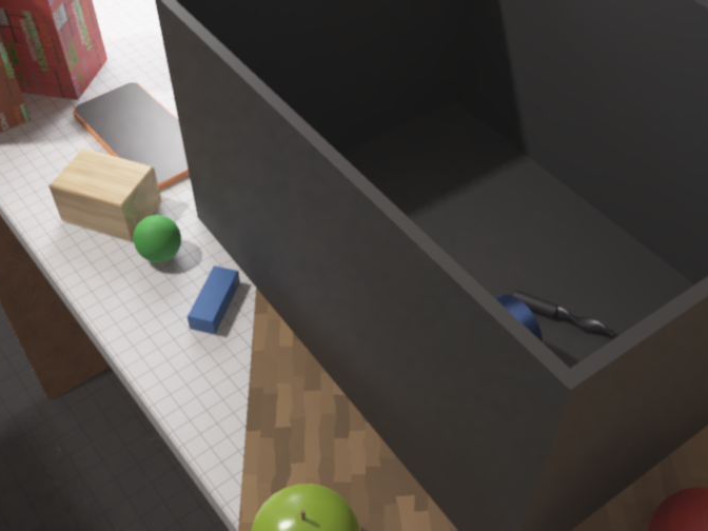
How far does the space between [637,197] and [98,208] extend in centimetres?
45.1

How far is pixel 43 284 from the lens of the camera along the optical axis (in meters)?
1.297

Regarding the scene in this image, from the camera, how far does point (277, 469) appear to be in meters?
0.577

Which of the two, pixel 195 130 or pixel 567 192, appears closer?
pixel 195 130

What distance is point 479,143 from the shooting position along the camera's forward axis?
0.802 meters

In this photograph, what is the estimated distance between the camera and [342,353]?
0.581 metres

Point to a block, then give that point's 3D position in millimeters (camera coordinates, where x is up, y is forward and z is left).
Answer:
(214,299), at (-27, 658, 110)

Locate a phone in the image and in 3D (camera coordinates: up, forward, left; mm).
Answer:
(136, 131), at (131, 809, 212)

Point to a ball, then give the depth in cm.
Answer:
(157, 238), 67.7 cm

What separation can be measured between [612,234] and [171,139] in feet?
1.370

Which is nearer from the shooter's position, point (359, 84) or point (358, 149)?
point (359, 84)

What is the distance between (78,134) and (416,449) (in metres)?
0.486

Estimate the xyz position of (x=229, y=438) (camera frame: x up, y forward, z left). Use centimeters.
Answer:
(-12.4, 59.4, 8.9)

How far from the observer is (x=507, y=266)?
27.48 inches

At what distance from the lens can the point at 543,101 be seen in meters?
0.738

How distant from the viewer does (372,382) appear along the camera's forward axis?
55.8 centimetres

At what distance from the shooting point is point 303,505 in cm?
49.3

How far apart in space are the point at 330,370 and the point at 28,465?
0.963 meters

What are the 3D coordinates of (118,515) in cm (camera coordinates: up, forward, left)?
(-40.0, 132.7, 37.7)
